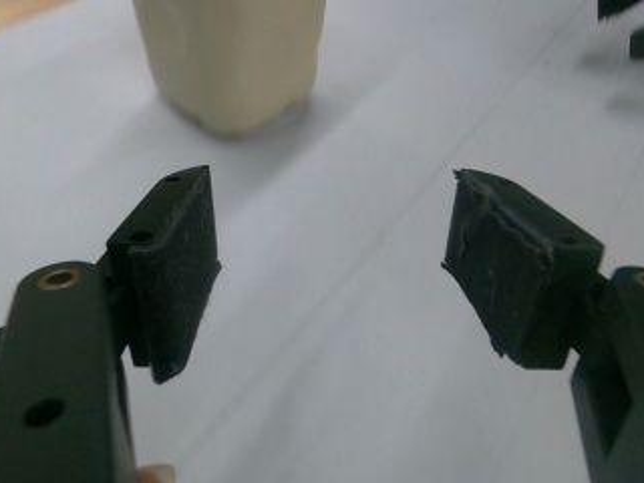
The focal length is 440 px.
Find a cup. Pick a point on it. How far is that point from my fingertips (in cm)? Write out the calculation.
Where the fingertips would meet: at (323, 222), depth ≈ 10.8 cm
Cup: at (230, 61), depth ≈ 20.7 cm
Forward = object depth − fingertip depth = 20.7 − 10.8 = 9.9 cm
Right of the fingertips ≈ -4.0 cm
Down from the fingertips ≈ -8.1 cm
Straight-line distance = √(forward² + right² + down²) = √(9.9² + (-4.0)² + (-8.1)²) = 13.4 cm
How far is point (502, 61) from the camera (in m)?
0.32
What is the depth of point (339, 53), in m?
0.31
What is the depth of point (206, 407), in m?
0.17
